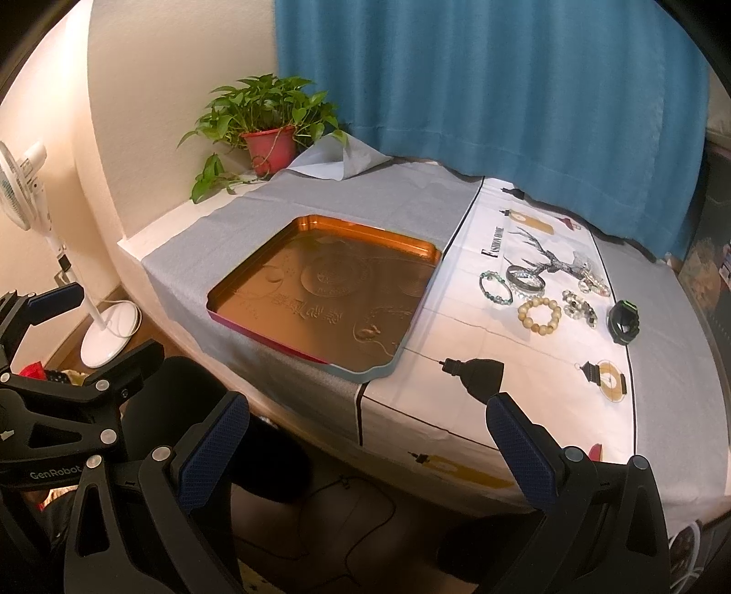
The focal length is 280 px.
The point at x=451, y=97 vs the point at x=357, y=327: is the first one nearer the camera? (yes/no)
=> no
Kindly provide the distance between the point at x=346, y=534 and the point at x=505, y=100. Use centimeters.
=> 113.5 cm
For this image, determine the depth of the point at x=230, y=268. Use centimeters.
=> 38.9 cm
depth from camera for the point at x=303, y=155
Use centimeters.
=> 66.4 cm
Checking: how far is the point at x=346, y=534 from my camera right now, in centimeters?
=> 51.4 cm
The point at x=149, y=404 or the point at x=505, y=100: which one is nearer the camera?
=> the point at x=149, y=404
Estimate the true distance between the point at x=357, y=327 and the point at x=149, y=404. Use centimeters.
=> 25.4 cm
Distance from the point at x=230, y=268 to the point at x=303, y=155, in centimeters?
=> 44.7 cm
